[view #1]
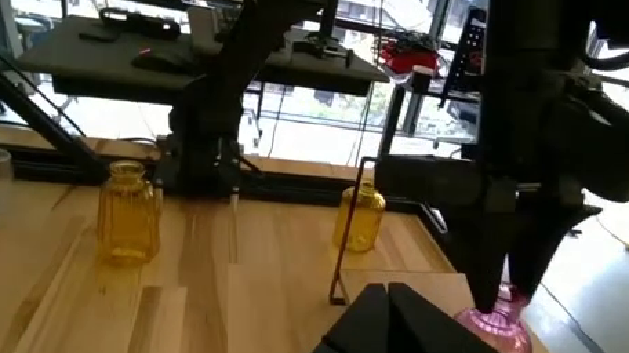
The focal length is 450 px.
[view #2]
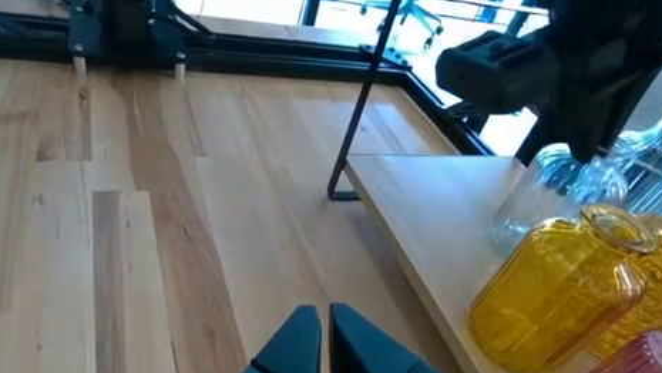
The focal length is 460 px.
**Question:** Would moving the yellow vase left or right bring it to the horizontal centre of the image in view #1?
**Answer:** right

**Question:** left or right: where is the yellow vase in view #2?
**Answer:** right

